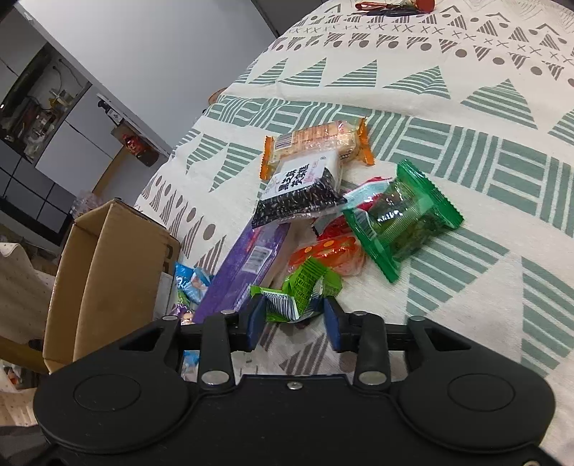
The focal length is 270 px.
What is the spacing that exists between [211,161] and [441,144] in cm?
26.6

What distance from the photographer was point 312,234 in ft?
0.646

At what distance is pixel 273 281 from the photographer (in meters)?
0.174

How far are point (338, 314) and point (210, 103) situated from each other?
1.313 meters

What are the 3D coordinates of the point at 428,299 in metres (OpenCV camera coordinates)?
(0.075, 0.036, 0.133)

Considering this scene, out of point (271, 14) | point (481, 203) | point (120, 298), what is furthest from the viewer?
point (271, 14)

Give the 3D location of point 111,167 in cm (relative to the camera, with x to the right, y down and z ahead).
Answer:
(-160.4, -59.1, 190.1)

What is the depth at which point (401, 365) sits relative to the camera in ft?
0.368

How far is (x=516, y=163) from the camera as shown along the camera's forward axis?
0.430 ft

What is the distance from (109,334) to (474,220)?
28.8 cm

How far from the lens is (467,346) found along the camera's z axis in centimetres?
6.4

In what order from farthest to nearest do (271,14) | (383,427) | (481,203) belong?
(271,14) > (481,203) > (383,427)

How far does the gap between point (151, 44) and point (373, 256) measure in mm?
1338

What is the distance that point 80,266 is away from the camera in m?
0.272

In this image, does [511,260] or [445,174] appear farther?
[445,174]

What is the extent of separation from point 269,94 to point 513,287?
34.7cm

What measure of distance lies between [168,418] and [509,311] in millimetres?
153

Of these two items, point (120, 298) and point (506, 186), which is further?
point (120, 298)

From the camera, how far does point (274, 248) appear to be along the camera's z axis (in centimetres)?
17.8

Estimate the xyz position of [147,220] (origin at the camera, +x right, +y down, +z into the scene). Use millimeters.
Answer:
(-143, -14, 234)

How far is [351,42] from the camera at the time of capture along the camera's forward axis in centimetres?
29.9

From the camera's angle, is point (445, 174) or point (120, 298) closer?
point (445, 174)

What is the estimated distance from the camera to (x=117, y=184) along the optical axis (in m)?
1.722
